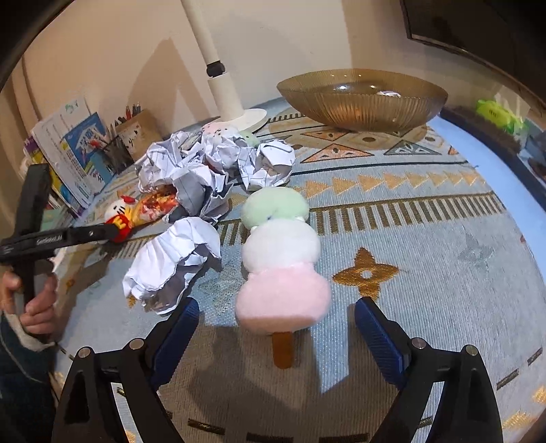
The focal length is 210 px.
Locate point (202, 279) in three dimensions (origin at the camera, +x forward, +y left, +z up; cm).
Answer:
(16.1, 5.9, -3.2)

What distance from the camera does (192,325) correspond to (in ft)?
0.322

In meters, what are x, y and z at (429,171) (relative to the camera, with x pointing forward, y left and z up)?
(0.177, -0.170, 0.077)

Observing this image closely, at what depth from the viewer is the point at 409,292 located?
11.4 cm

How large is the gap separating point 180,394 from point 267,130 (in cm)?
36.3

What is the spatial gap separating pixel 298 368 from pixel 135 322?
14.4cm

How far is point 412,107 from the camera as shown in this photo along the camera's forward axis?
0.161 m

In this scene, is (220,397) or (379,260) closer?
(220,397)

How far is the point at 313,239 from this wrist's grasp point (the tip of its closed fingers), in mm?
44

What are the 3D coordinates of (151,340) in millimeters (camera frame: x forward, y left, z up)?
(68, 50, -40)

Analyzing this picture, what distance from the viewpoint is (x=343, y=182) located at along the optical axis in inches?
7.61

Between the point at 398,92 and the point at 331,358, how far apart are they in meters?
0.445

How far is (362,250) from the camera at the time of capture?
0.469 ft

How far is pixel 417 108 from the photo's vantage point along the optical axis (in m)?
0.160

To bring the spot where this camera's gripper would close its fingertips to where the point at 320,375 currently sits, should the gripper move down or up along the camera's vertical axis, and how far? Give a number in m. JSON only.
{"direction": "down", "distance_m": 0.039}

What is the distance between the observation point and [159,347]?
0.064 m

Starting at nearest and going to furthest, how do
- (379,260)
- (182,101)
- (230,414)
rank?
1. (230,414)
2. (379,260)
3. (182,101)

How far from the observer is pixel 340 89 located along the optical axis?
1.084ft

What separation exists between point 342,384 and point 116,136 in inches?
25.37

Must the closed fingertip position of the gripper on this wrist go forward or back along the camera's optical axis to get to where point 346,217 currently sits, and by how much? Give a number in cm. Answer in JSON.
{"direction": "forward", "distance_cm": 3.6}

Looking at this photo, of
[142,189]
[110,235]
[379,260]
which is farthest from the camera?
[142,189]

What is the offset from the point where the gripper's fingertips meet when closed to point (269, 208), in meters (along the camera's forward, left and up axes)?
(0.022, 0.005, 0.059)

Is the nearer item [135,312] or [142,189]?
[135,312]

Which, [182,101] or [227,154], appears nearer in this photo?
[227,154]

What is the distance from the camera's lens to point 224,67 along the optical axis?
11.36 inches

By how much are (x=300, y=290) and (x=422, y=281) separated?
0.087 meters

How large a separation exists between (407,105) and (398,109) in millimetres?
13
